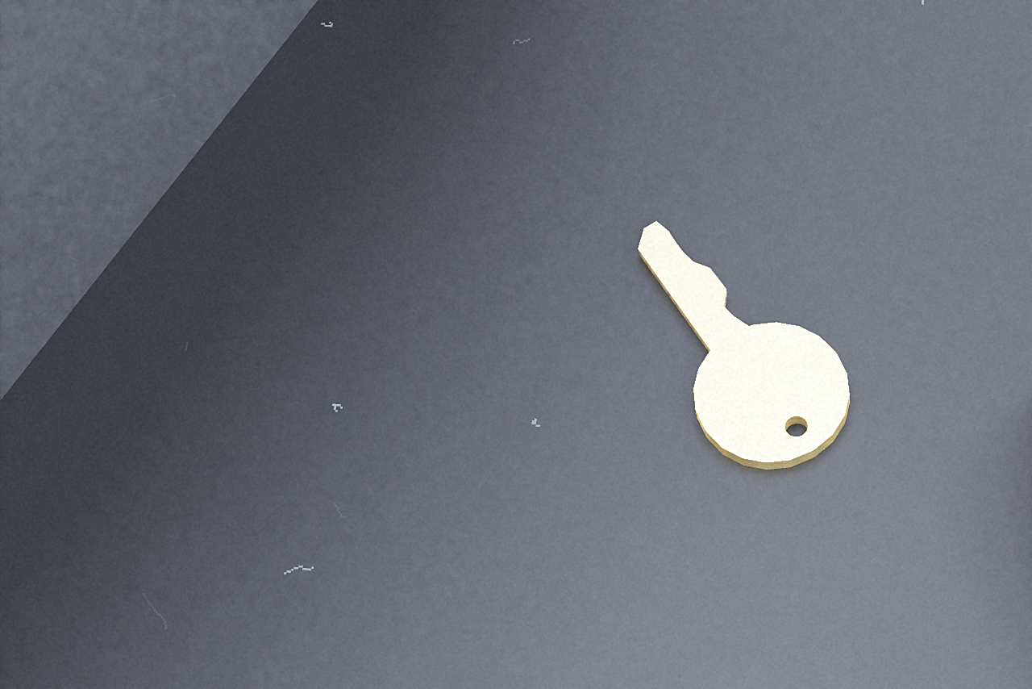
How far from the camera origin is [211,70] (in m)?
0.531

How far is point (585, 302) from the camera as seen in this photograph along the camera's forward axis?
0.516 m

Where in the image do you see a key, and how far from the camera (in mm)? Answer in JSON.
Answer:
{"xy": [751, 369], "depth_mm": 502}

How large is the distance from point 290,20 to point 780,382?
12.2cm

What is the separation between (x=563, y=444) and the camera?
0.504 meters

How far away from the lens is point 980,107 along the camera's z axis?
0.523m

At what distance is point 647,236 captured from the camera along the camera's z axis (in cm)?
51.7

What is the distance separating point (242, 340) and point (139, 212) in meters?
0.033

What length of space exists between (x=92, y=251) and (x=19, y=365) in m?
0.025

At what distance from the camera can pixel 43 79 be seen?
485 millimetres

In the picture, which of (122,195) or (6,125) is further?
(122,195)

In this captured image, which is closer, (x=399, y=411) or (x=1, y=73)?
(x=1, y=73)

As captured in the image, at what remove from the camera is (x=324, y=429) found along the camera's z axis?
20.12 inches

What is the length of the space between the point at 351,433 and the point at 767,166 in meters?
0.090

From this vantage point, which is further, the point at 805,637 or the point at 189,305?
the point at 189,305

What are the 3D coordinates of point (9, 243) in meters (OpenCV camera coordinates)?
(-0.088, -0.018, 0.500)

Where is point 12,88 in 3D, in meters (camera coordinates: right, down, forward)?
(-0.084, -0.043, 0.478)

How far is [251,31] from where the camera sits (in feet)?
1.762
